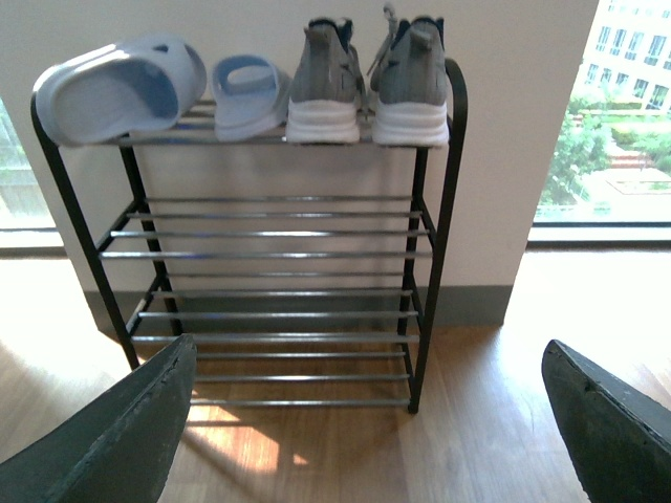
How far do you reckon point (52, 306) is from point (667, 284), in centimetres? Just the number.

161.9

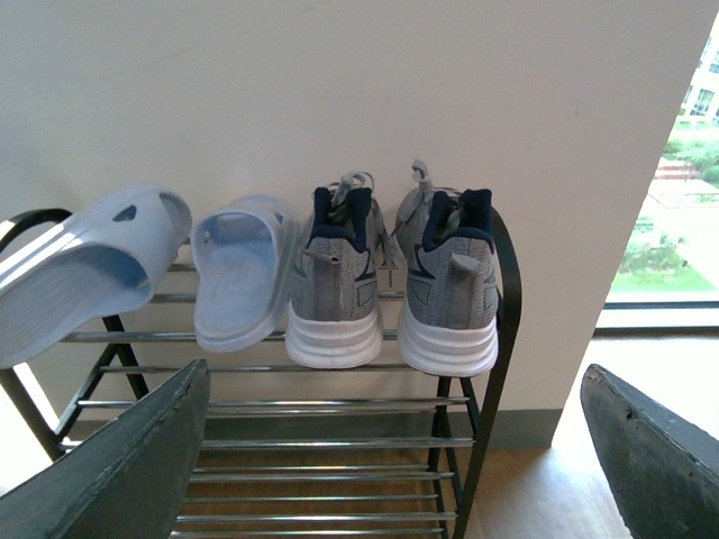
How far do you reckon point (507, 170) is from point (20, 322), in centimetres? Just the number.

50.6

